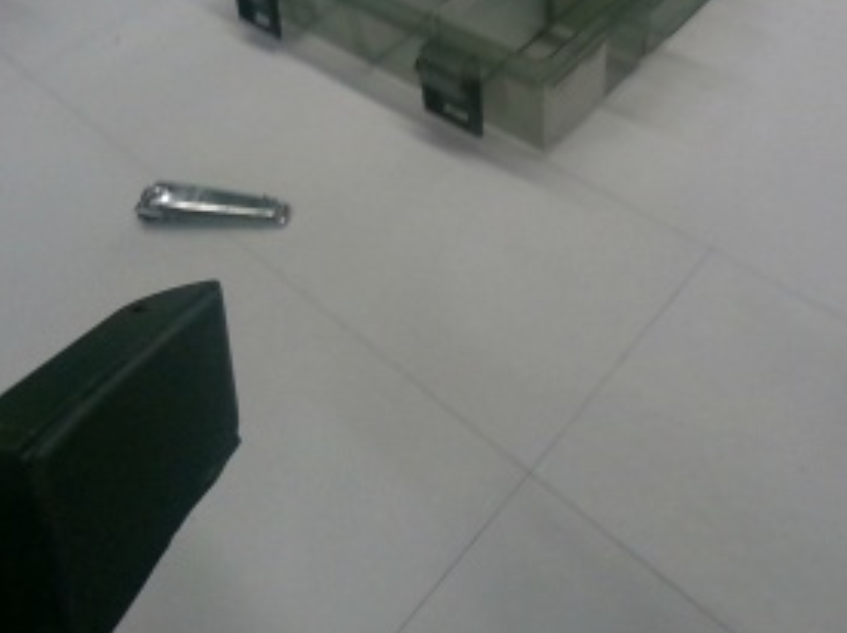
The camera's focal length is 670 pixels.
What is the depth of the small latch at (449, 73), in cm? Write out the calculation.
Physical size ~ 2.7 cm
Opposite edges: (449, 47), (449, 120)
Apparent size = 120 - 47 = 73 px
Distance = focal length * physical size / apparent size = 670 * 2.7 / 73 = 24.8 cm
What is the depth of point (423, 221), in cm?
23.5
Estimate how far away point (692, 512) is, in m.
0.170
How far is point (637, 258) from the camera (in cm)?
21.6
